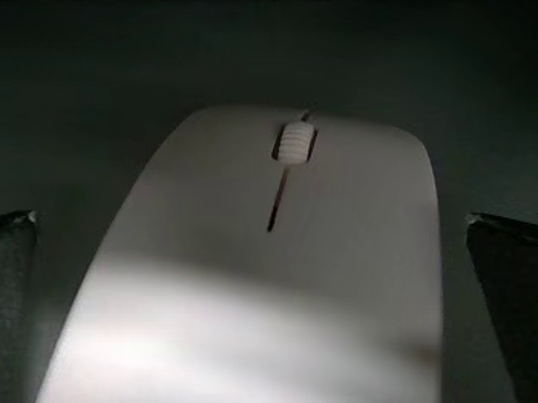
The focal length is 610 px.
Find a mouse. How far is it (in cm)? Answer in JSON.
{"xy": [241, 388], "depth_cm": 8.2}
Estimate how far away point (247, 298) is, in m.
0.09
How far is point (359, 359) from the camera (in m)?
0.08
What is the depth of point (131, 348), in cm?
8.9
